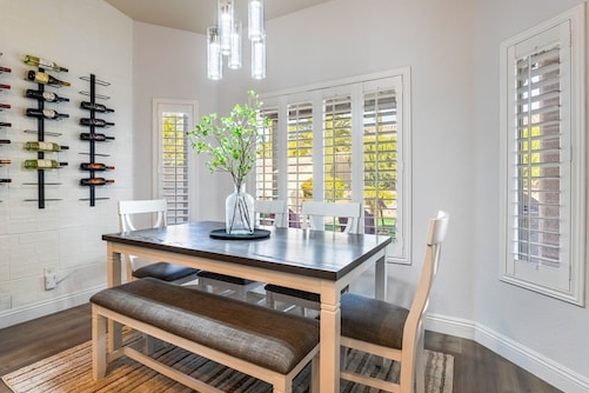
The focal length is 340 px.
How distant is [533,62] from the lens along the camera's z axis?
215cm

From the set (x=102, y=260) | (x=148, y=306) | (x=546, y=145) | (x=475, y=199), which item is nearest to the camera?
(x=148, y=306)

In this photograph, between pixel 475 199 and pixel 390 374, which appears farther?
pixel 475 199

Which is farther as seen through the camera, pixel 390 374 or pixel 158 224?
pixel 158 224

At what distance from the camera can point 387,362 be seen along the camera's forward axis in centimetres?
224

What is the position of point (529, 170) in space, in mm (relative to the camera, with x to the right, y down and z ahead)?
(1470, -171, 2193)

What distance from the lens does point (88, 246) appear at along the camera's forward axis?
10.4 feet

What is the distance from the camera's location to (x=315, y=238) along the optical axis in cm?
211

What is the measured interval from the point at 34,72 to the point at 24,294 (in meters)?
1.83

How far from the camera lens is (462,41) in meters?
2.59

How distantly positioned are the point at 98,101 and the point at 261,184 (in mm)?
1824

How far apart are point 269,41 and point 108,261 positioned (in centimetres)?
267

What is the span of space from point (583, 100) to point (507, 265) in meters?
1.09

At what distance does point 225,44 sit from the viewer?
2004 millimetres

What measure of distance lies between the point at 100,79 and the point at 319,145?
2.27 m

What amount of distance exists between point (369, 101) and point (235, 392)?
94.0 inches

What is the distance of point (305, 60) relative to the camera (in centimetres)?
330

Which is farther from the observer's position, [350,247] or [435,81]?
[435,81]

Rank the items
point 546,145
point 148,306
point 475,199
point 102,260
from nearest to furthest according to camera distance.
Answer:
point 148,306 → point 546,145 → point 475,199 → point 102,260

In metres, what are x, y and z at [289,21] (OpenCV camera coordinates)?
(-0.05, -1.80, 3.39)

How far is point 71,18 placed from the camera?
290cm

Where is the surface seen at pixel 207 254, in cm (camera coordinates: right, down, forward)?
(-43, 28, 164)

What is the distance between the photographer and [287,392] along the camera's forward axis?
1.31m
